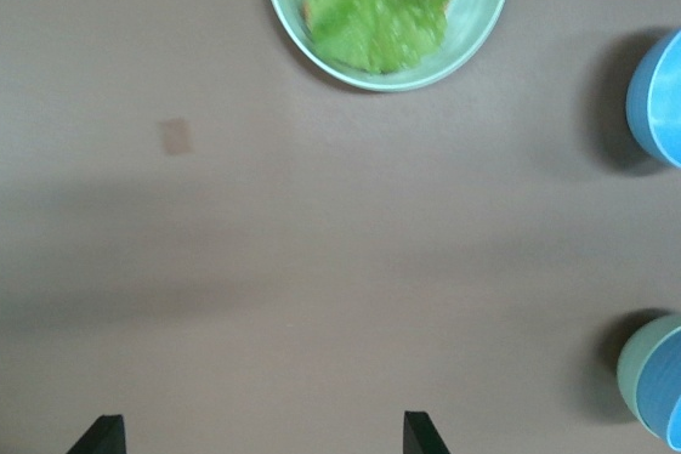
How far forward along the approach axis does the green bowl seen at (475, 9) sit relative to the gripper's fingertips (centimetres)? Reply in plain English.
Along the tool axis, the green bowl seen at (475, 9) sits beyond the tool tip by 25.0 cm.

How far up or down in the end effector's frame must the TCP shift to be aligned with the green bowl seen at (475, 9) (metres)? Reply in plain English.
In the gripper's own frame, the vertical correction needed to align with the green bowl seen at (475, 9) is 0.239 m up.

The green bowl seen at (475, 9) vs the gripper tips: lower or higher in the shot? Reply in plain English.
In the shot, the green bowl seen at (475, 9) appears higher than the gripper tips.

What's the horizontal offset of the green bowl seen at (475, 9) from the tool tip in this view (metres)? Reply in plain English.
The left/right gap between the gripper fingers and the green bowl seen at (475, 9) measures 0.160 m to the right.

